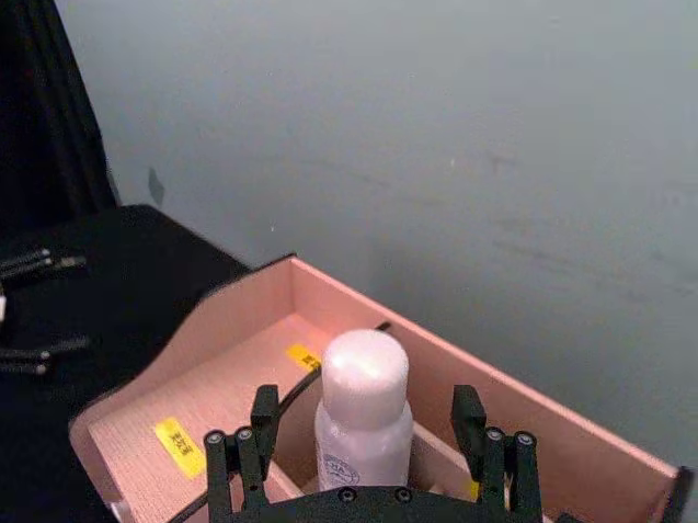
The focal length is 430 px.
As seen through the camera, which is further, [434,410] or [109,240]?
[109,240]

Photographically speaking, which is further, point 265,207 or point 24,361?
point 265,207

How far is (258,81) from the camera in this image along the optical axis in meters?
0.440

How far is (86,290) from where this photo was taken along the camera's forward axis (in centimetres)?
56.2

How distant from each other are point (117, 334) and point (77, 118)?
54.1cm

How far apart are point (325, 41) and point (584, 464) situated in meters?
0.345

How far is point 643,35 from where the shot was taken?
0.697ft

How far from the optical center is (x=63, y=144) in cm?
80.4

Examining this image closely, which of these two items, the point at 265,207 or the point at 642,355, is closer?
the point at 642,355

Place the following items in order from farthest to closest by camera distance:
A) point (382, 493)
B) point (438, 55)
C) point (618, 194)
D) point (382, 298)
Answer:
1. point (382, 298)
2. point (438, 55)
3. point (618, 194)
4. point (382, 493)

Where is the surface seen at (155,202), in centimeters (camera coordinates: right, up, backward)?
(-35.5, 10.8, -78.4)

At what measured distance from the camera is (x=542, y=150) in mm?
268

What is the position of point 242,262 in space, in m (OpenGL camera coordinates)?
(-0.154, -0.002, -0.626)

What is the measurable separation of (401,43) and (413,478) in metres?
0.285

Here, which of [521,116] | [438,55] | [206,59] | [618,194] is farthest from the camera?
[206,59]

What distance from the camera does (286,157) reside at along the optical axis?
45.6 cm

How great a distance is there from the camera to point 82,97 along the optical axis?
80.3 cm

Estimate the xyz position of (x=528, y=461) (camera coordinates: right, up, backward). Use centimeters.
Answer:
(5.4, -5.9, -12.8)

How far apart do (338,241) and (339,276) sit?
0.148 feet

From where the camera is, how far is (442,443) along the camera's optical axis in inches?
8.42

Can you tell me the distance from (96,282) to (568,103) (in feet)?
1.917

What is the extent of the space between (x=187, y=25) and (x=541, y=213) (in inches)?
17.37

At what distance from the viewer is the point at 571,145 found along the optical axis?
0.838 ft
